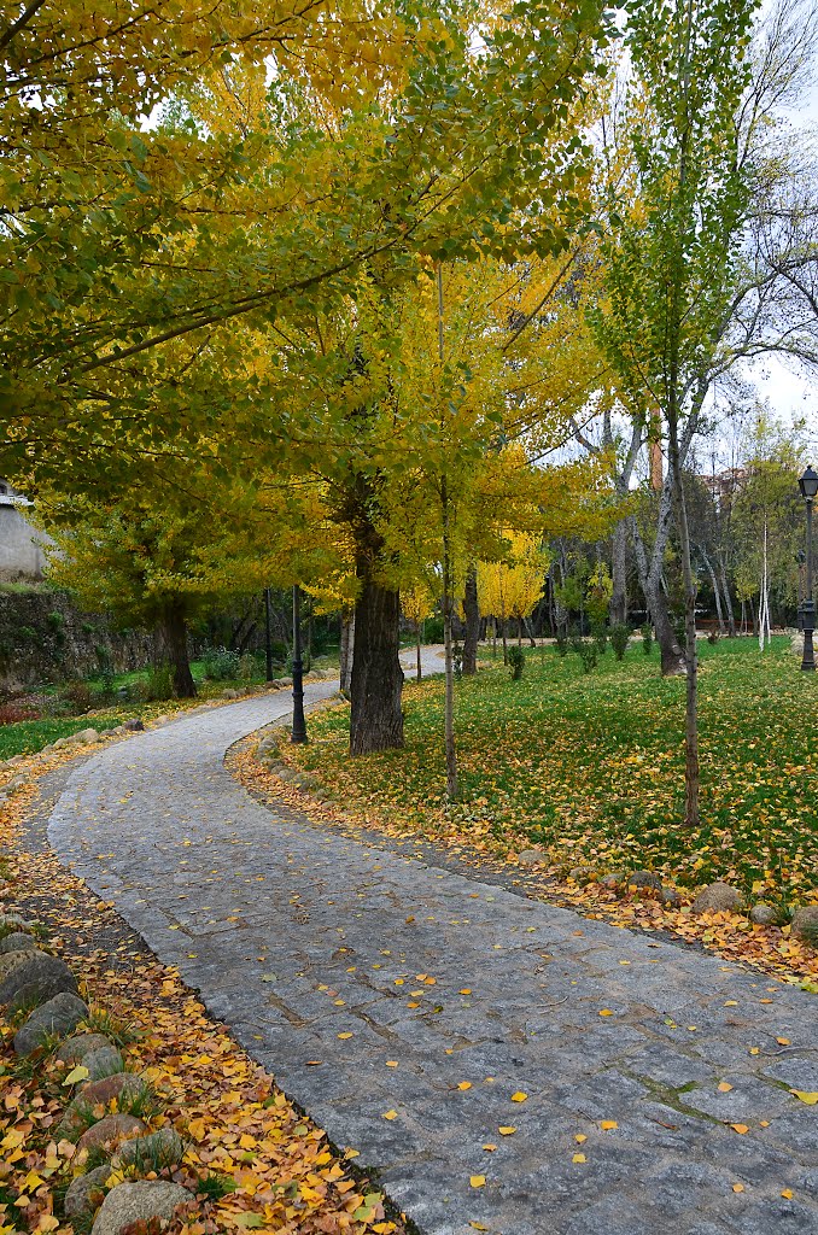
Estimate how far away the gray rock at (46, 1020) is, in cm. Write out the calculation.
Endpoints: (14, 1048), (83, 1000)
Physical span ≈ 35.1 cm
Span in pixels = √((83 - 14)² + (1048 - 1000)²) = 84 px
Focal length ≈ 820 px
Depth = focal length · physical span / span in pixels = 820 · 35.1 / 84 = 342.6 cm
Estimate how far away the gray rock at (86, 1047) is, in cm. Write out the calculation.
Endpoints: (59, 1060), (102, 1034)
Physical span ≈ 19.7 cm
Span in pixels = √((102 - 59)² + (1060 - 1034)²) = 50 px
Depth = focal length · physical span / span in pixels = 820 · 19.7 / 50 = 323.1 cm
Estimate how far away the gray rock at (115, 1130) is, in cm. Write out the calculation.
Endpoints: (78, 1146), (141, 1121)
Physical span ≈ 22.1 cm
Span in pixels = √((141 - 78)² + (1146 - 1121)²) = 68 px
Depth = focal length · physical span / span in pixels = 820 · 22.1 / 68 = 266.5 cm
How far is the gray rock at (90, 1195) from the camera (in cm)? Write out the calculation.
Endpoints: (110, 1165), (68, 1218)
Physical span ≈ 20.1 cm
Span in pixels = √((110 - 68)² + (1218 - 1165)²) = 68 px
Depth = focal length · physical span / span in pixels = 820 · 20.1 / 68 = 242.4 cm
